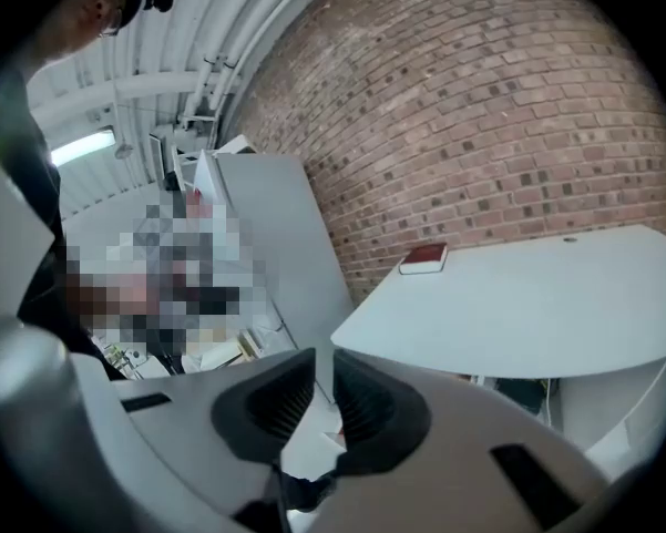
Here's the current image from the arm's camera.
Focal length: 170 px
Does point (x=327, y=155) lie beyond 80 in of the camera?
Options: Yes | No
No
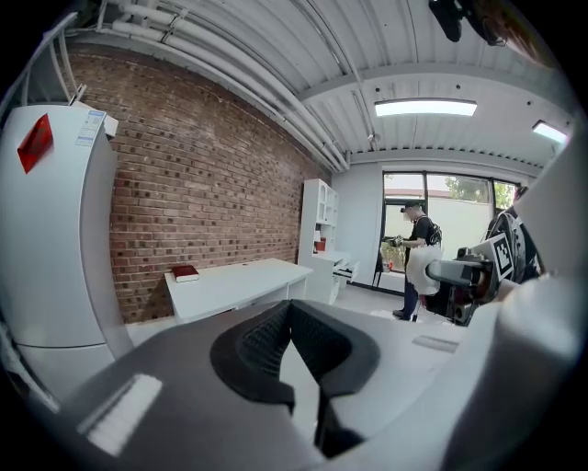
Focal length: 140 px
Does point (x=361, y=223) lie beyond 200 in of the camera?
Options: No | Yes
No
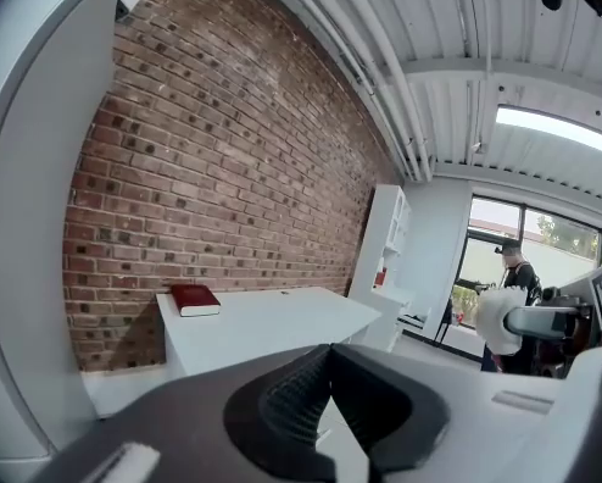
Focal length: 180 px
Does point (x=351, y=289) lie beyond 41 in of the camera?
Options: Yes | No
Yes
